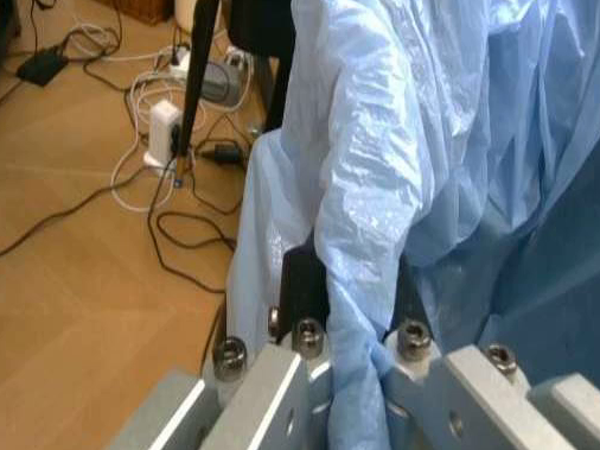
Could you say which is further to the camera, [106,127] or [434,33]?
[106,127]

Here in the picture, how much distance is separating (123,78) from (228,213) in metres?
0.638

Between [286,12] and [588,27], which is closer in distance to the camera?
[588,27]

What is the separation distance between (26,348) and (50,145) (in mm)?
545

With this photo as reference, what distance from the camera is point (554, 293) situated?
20.1 centimetres

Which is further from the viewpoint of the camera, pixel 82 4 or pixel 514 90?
pixel 82 4

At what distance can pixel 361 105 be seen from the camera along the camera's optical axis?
0.113 meters

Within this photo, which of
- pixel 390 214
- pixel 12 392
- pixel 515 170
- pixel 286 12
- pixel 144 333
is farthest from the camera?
pixel 144 333

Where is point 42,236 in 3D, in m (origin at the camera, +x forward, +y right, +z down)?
(0.977, -0.653, 0.023)

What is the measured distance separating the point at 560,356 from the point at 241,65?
160.9 cm

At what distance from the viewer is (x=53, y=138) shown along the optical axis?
3.886ft

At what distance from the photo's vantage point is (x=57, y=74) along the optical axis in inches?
53.90

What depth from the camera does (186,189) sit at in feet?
4.005

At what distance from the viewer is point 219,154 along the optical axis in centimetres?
134.2

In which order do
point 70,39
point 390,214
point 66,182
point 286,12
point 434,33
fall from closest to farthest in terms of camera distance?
1. point 390,214
2. point 434,33
3. point 286,12
4. point 66,182
5. point 70,39

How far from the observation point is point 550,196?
0.617 feet

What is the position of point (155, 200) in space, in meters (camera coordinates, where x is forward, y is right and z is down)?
(1.156, -0.430, -0.055)

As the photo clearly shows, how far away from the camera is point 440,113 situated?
0.434 ft

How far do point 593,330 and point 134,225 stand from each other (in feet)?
3.542

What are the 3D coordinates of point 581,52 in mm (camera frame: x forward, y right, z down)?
(161, 120, -55)

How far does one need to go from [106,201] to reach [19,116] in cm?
38.2

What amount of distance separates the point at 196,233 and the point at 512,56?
3.427 feet

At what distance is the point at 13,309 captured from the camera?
2.796 feet
